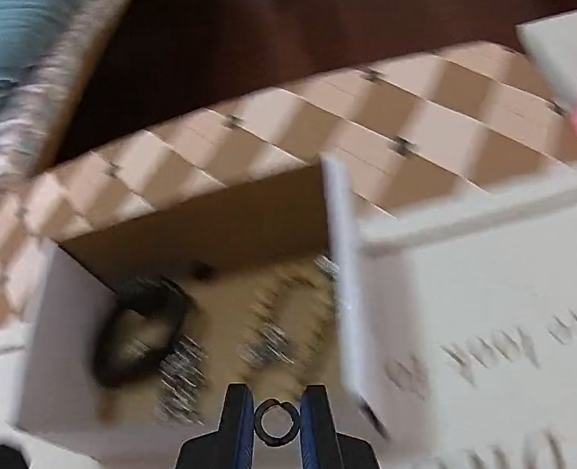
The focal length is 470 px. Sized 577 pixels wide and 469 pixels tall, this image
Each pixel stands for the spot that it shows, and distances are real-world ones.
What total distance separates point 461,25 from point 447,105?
0.982m

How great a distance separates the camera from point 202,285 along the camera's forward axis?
11.59 inches

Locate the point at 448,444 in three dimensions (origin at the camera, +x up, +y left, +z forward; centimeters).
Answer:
(-9.6, -7.6, 19.6)

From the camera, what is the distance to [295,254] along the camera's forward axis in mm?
282

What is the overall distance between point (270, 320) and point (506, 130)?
0.200 m

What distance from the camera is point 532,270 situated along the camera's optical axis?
231 millimetres

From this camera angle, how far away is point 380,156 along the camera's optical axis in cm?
31.2

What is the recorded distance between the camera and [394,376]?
224 millimetres

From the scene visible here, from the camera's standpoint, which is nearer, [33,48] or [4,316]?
[4,316]

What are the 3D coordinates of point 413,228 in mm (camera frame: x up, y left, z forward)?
(4, -73, 271)

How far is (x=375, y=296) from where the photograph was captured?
0.254 metres

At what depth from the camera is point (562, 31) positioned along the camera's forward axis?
2.186 feet

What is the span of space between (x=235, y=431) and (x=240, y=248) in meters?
0.186

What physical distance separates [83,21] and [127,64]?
828 mm

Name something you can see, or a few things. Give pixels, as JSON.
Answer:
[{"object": "thin dark ring", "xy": [277, 421]}]

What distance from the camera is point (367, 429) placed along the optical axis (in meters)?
0.201

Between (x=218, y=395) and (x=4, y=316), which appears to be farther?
(x=4, y=316)

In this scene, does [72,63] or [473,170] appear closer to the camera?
[473,170]
